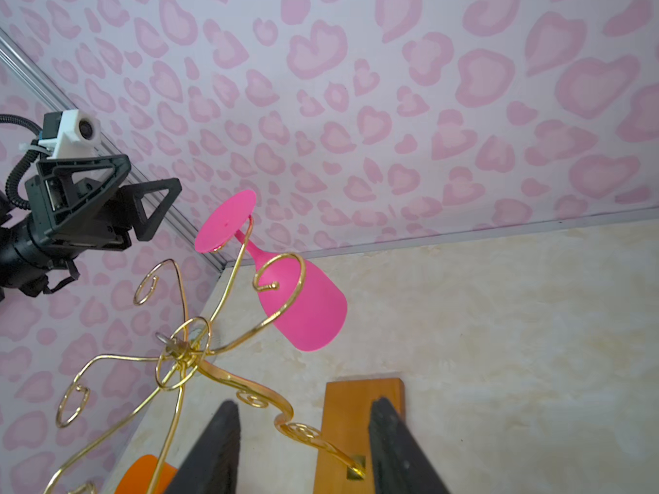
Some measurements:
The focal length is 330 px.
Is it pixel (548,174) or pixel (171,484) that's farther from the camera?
Pixel (548,174).
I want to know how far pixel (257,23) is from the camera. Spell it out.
Forty-six centimetres.
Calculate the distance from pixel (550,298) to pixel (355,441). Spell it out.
Thirty-two centimetres.
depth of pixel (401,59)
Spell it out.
Forty-five centimetres.
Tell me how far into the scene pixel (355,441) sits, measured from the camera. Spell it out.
Forty-five centimetres.
